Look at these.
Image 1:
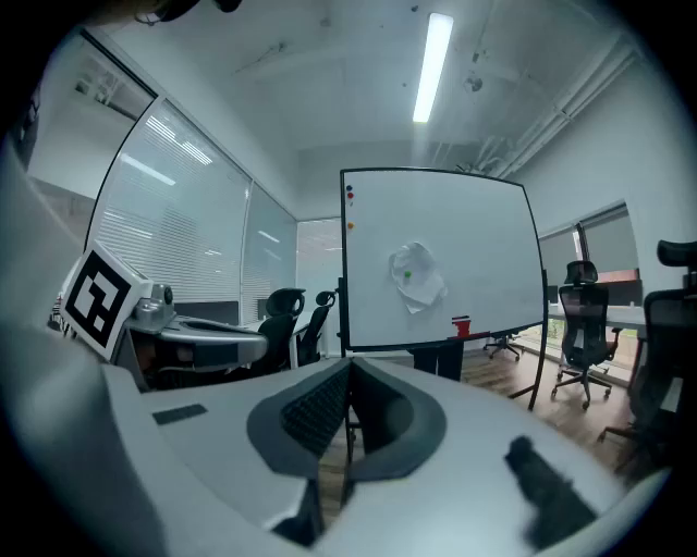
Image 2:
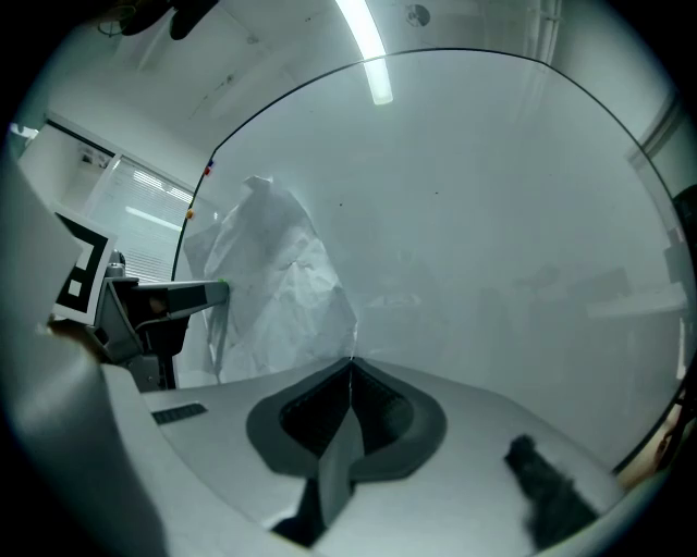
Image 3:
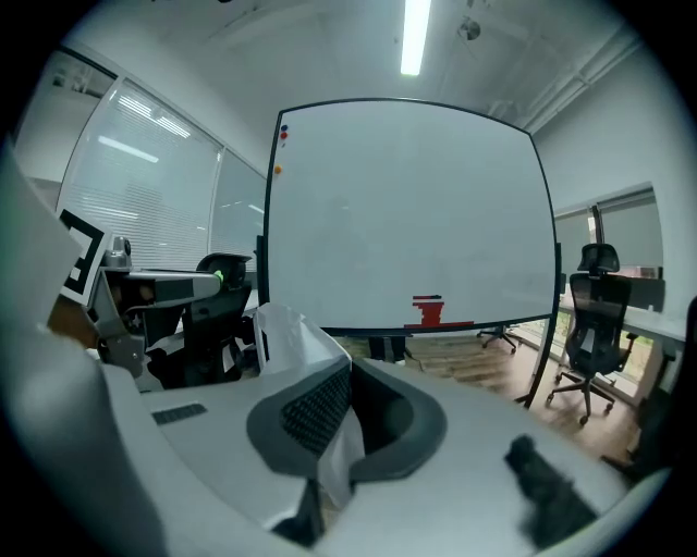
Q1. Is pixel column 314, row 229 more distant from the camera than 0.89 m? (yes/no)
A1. no

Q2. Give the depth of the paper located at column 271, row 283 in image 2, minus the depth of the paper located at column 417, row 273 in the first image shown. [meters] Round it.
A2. -0.6 m

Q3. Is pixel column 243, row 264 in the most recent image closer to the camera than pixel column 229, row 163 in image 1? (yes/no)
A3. yes

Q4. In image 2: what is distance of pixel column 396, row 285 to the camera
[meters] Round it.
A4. approximately 0.1 m

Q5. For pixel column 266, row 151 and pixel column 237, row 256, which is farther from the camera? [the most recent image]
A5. pixel column 266, row 151

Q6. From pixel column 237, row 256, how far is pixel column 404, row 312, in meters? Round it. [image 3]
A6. approximately 0.8 m

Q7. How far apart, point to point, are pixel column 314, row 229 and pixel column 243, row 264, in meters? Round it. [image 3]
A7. approximately 0.5 m

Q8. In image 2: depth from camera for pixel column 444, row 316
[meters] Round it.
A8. approximately 0.1 m

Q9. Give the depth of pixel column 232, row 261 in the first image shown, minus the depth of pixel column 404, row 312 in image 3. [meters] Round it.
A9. 0.9 m

